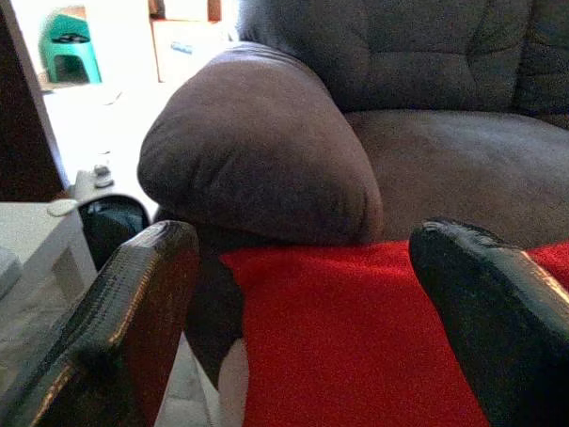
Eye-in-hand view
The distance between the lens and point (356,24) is seventy-seven centimetres.
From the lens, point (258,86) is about forty-four centimetres away.
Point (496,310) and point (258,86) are forty-one centimetres apart.
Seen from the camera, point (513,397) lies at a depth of seven centimetres.
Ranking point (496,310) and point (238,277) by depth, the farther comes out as point (238,277).
